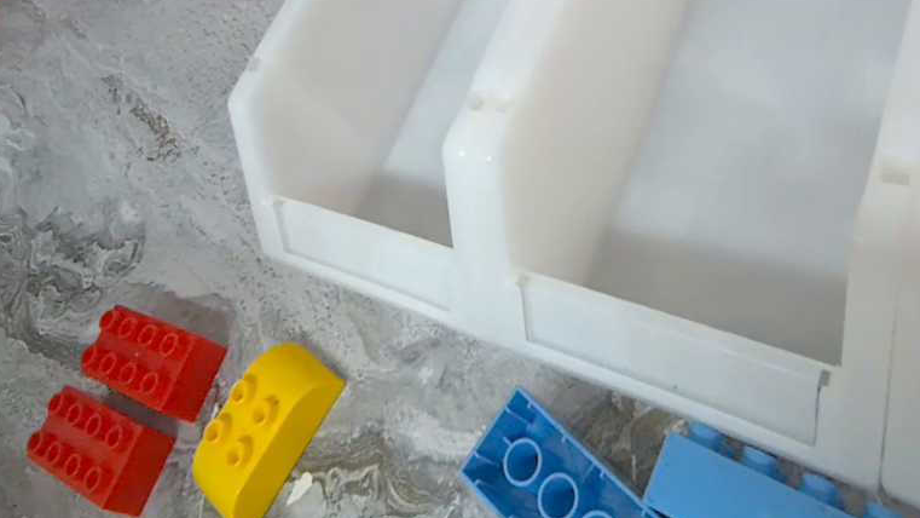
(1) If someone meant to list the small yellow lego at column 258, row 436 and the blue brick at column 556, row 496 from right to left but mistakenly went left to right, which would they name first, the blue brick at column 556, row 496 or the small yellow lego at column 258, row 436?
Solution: the small yellow lego
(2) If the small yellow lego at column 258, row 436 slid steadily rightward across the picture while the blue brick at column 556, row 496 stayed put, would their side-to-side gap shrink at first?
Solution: yes
